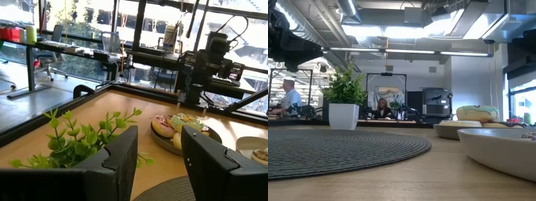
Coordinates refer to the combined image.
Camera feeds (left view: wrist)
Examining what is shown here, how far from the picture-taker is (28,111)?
2.451 m

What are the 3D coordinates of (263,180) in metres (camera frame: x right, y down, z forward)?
(0.032, 0.019, 0.041)

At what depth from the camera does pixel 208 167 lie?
6.9 cm

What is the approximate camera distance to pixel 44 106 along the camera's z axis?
8.752 feet

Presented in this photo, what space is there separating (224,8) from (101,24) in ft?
7.098

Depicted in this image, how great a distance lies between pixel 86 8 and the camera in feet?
11.547

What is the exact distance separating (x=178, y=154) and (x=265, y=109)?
2536 mm

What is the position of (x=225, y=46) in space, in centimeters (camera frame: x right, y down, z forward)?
(28.5, -16.7, 54.4)

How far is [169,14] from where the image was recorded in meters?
2.217

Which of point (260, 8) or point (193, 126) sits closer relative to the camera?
point (193, 126)

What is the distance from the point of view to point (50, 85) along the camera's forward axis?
355.3 cm

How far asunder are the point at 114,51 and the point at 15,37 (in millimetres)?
1504

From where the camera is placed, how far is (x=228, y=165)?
0.194ft

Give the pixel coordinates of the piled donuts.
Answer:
(179, 128)

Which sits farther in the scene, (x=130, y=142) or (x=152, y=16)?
(x=152, y=16)

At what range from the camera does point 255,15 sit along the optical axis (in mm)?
2535

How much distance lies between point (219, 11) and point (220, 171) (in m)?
3.243

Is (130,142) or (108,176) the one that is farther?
(130,142)
